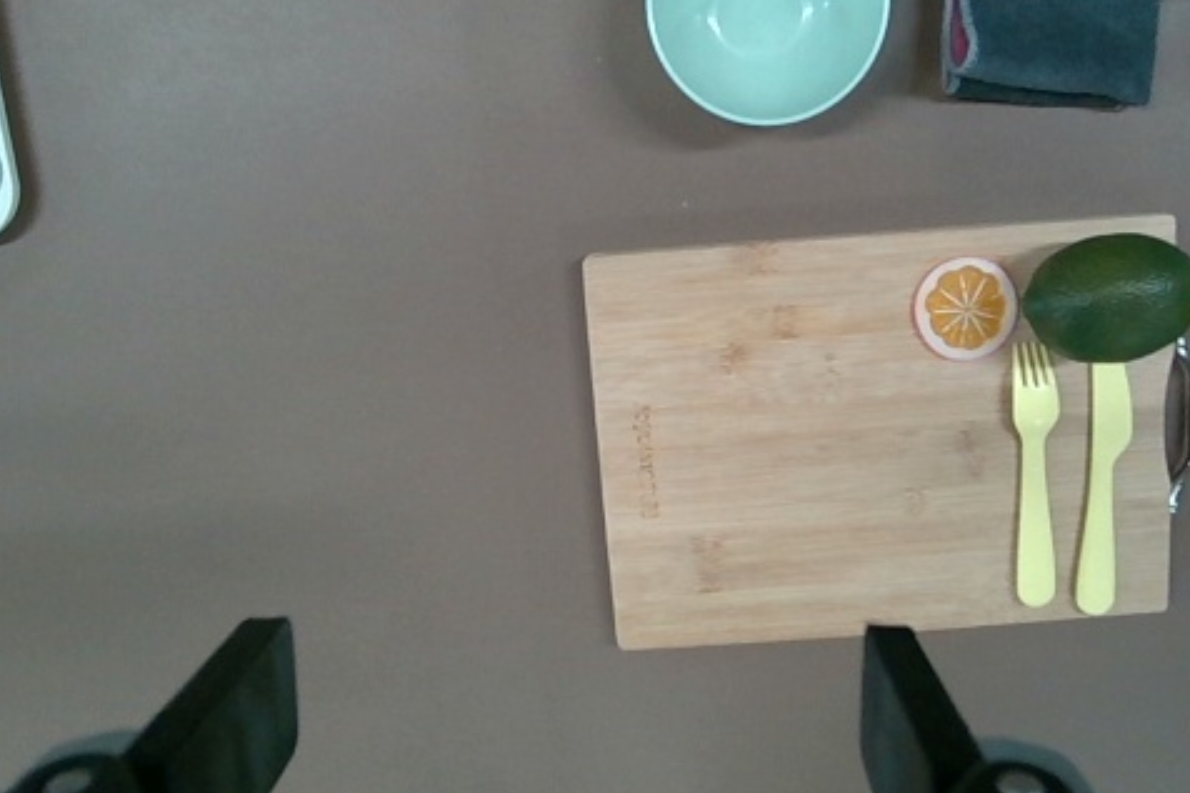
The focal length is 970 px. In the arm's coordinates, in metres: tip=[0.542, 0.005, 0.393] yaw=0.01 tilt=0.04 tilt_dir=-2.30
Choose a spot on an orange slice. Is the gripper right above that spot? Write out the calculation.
Orange slice: pixel (963, 306)
Spot straight below the gripper: (642, 306)
Error right in the image ≈ 0.177 m
Error up in the image ≈ -0.001 m
Image right, in the arm's axes = (cos(yaw), sin(yaw)) = (cos(0.01), sin(0.01)) = (1.000, 0.010)
Image up, in the arm's axes = (-sin(yaw), cos(yaw)) = (-0.010, 1.000)
Move = error right × image right + error up × image up = 0.177 × (1.000, 0.010) + (-0.001) × (-0.010, 1.000) = (0.177, 0.001) m
Target = tip + move = (0.542, 0.005) + (0.177, 0.001) = (0.719, 0.006) m
Distance to move = √(0.177² + 0.001²) = 0.177 m
Lined up (within 0.02 m)? 0.177 ≥ 0.02, so no
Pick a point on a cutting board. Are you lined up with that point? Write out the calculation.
Cutting board: pixel (808, 474)
Spot straight below the gripper: (642, 306)
Error right in the image ≈ 0.094 m
Error up in the image ≈ -0.098 m
Image right, in the arm's axes = (cos(yaw), sin(yaw)) = (cos(0.01), sin(0.01)) = (1.000, 0.010)
Image up, in the arm's axes = (-sin(yaw), cos(yaw)) = (-0.010, 1.000)
Move = error right × image right + error up × image up = 0.094 × (1.000, 0.010) + (-0.098) × (-0.010, 1.000) = (0.095, -0.097) m
Target = tip + move = (0.542, 0.005) + (0.095, -0.097) = (0.637, -0.092) m
Distance to move = √(0.095² + (-0.097)²) = 0.136 m
Lined up (within 0.02 m)? 0.136 ≥ 0.02, so no
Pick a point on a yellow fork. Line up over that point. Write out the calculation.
Yellow fork: pixel (1036, 404)
Spot straight below the gripper: (642, 306)
Error right in the image ≈ 0.219 m
Error up in the image ≈ -0.056 m
Image right, in the arm's axes = (cos(yaw), sin(yaw)) = (cos(0.01), sin(0.01)) = (1.000, 0.010)
Image up, in the arm's axes = (-sin(yaw), cos(yaw)) = (-0.010, 1.000)
Move = error right × image right + error up × image up = 0.219 × (1.000, 0.010) + (-0.056) × (-0.010, 1.000) = (0.220, -0.054) m
Target = tip + move = (0.542, 0.005) + (0.220, -0.054) = (0.762, -0.049) m
Distance to move = √(0.220² + (-0.054)²) = 0.227 m
Lined up already (within 0.02 m)? 0.227 ≥ 0.02, so no
